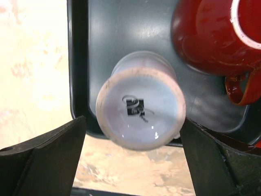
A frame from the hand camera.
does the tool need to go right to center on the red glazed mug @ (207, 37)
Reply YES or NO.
YES
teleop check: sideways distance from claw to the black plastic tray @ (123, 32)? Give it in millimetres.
12 to the left
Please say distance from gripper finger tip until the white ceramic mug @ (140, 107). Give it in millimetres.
32
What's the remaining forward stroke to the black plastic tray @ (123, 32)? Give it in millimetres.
103
